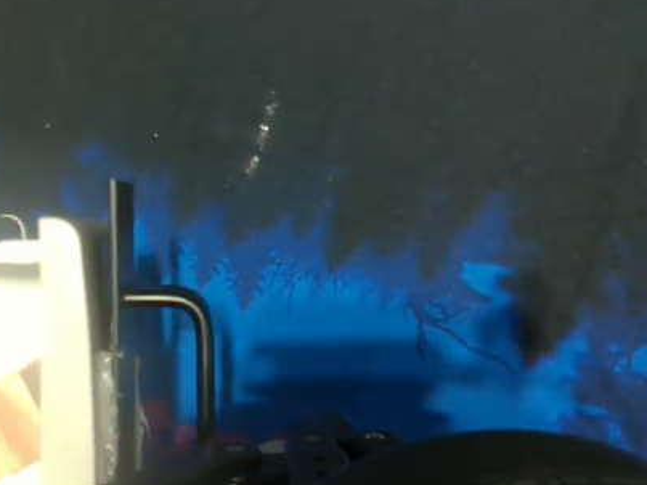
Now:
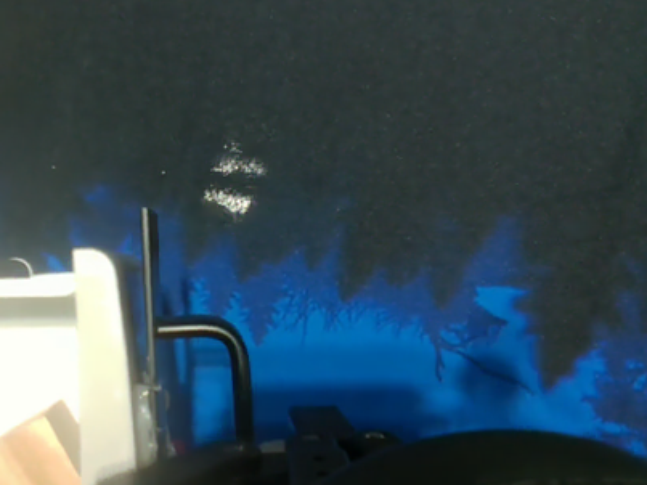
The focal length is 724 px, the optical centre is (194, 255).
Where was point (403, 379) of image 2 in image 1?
[385, 351]
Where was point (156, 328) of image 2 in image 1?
[122, 297]
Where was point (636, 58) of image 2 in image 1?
[641, 36]
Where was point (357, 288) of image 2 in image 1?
[344, 259]
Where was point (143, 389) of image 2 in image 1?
[106, 355]
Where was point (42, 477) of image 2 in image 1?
[14, 432]
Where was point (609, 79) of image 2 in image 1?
[612, 57]
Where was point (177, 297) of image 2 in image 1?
[166, 260]
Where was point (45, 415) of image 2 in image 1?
[20, 373]
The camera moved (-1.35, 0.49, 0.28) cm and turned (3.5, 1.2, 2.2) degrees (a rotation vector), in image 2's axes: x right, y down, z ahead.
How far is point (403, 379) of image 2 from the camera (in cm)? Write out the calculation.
Match in image 1: (385, 351)
Lens distortion: small
With the camera's turn undone = (385, 351) rotated by (-3.5, -1.2, -2.2) degrees = (375, 389)
Shift in x = 375 - 403 = -28 px
Pixels from centre = 375 - 194 = 181 px
Depth = (focal length · move right - pixels from centre · move ahead) / shift = (724 · (-1.35) - 181 · 0.28) / (-28) = (-977.4 - 50.68) / (-28) = -1028.08 / (-28) = 36.7 cm
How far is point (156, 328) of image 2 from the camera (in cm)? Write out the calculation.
Match in image 1: (122, 297)
Lens distortion: small
With the camera's turn undone = (122, 297) rotated by (-3.5, -1.2, -2.2) degrees = (109, 345)
Shift in x = 109 - 156 = -47 px
Pixels from centre = 109 - 194 = -85 px
Depth = (focal length · move right - pixels from centre · move ahead) / shift = (724 · (-1.35) - (-85) · 0.28) / (-47) = (-977.4 - (-23.8)) / (-47) = -953.6 / (-47) = 20.3 cm
